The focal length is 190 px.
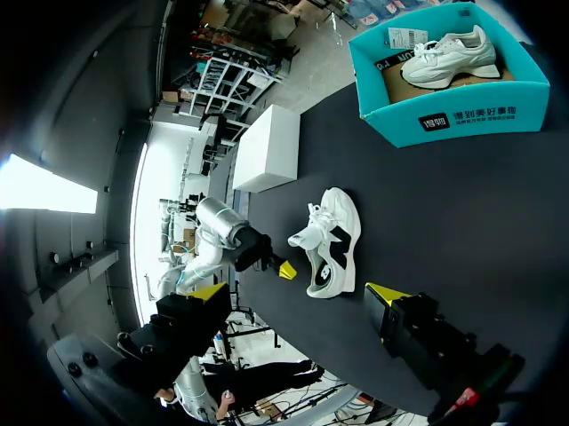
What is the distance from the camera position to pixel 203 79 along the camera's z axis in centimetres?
247.9

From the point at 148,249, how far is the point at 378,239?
5064 millimetres

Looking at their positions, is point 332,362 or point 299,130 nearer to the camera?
point 332,362

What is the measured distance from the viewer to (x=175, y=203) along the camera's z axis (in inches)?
59.37

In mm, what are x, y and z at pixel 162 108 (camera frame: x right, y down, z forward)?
(-3685, -2993, 3402)

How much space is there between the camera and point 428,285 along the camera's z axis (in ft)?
0.990

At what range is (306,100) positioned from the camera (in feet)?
6.765

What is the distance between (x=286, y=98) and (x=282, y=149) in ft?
8.010

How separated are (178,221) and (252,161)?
4073 millimetres

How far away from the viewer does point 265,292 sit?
2.784ft

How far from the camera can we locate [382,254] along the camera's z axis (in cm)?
40.4

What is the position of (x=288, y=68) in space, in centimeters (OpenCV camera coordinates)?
(-16.7, -269.6, 255.6)

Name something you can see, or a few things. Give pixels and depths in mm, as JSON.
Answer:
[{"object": "shoe", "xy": [331, 241], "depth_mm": 437}]

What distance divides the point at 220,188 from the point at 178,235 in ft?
9.760

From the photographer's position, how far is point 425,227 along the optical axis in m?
0.325

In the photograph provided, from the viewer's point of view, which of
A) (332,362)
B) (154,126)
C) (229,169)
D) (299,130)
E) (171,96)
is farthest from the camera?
(154,126)

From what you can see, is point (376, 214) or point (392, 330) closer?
point (392, 330)

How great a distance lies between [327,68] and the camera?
1763 mm
